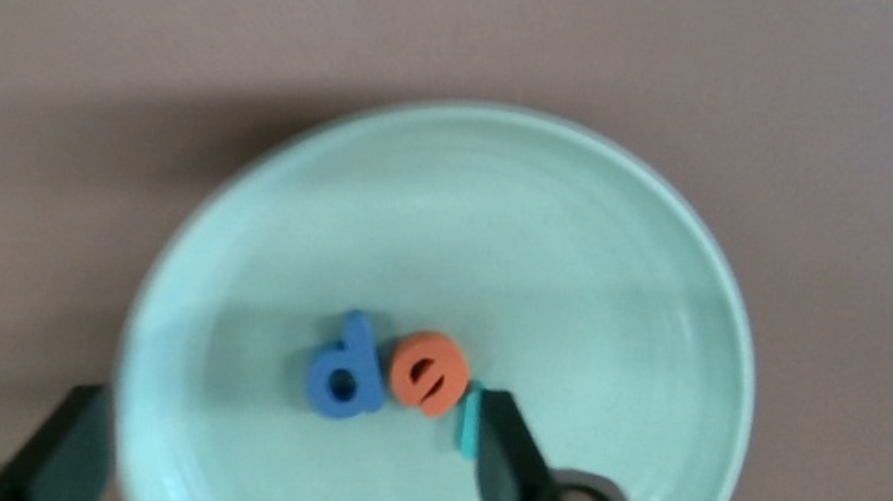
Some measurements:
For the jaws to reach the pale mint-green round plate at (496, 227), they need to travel six centimetres to the right, three centimetres up and seven centimetres forward.
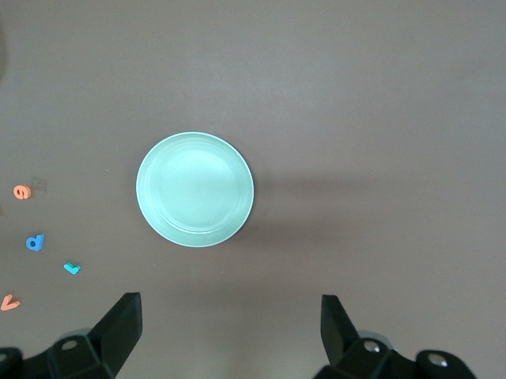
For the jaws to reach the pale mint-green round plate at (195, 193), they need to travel nine centimetres to the left, one centimetre up and thirty-seven centimetres forward.
